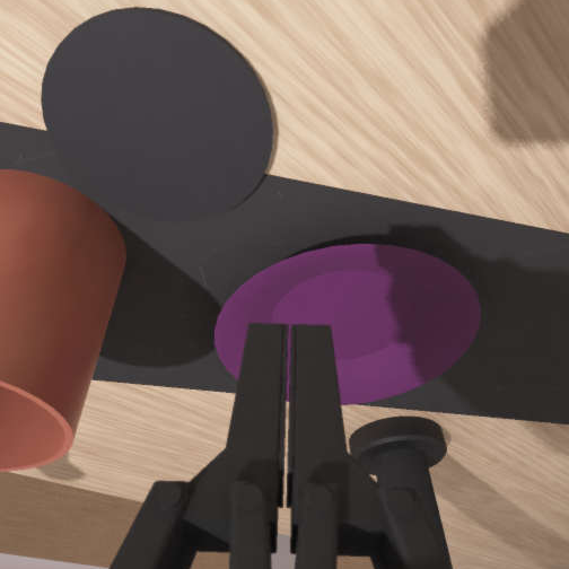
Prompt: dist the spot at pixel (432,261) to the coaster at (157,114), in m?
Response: 0.151

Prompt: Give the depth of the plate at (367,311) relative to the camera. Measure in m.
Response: 0.294

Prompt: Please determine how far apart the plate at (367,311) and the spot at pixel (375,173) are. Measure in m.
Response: 0.100

